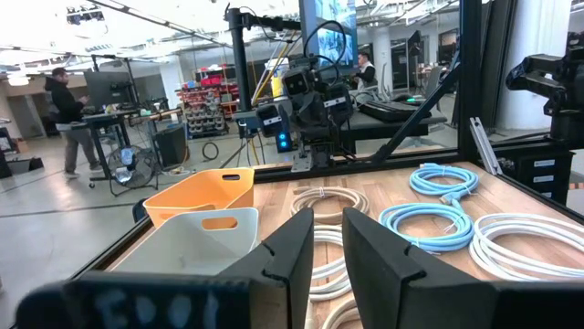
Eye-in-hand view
Question: How long would a straight line from the surface at x=526, y=272 to the surface at x=566, y=221 be?
A: 0.121 m B: 0.189 m
Answer: A

Question: So which is further, the surface at x=158, y=23 or the surface at x=486, y=222?
A: the surface at x=158, y=23 B: the surface at x=486, y=222
Answer: A

Question: Given the surface at x=228, y=195 and the surface at x=526, y=272, return the one farther from the camera.
A: the surface at x=228, y=195 B: the surface at x=526, y=272
Answer: A

Question: What distance is the surface at x=338, y=258 from the camera at?
A: 0.362 m B: 1.111 m C: 0.764 m D: 0.526 m
Answer: A

Question: Check if the surface at x=566, y=221 is closer to camera than the surface at x=97, y=15.
A: No B: Yes
Answer: B

